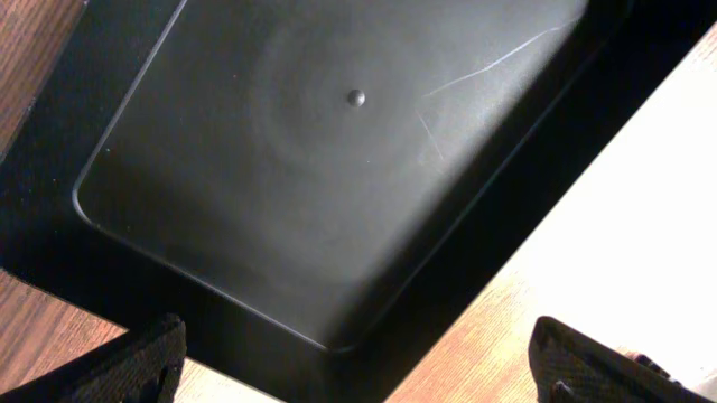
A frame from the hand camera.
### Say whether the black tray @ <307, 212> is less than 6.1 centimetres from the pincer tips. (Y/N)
N

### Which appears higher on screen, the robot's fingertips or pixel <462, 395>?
the robot's fingertips

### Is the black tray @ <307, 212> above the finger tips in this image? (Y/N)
Y

